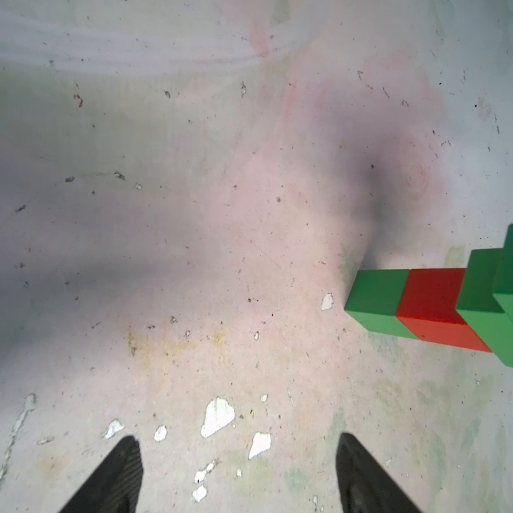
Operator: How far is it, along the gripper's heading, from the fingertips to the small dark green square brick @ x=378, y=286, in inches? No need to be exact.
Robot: 4in.
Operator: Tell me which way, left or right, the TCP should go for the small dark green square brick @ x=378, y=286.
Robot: Right.
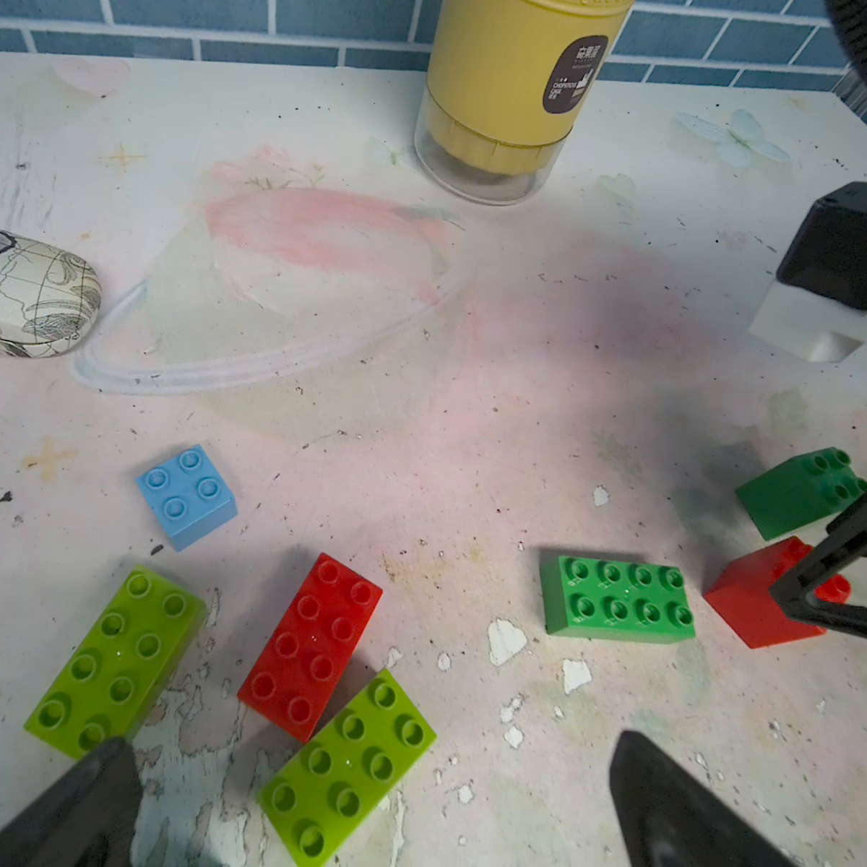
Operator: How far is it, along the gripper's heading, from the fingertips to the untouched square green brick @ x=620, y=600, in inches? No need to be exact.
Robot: 4in.
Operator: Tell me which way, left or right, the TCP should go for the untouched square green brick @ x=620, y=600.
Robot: Right.
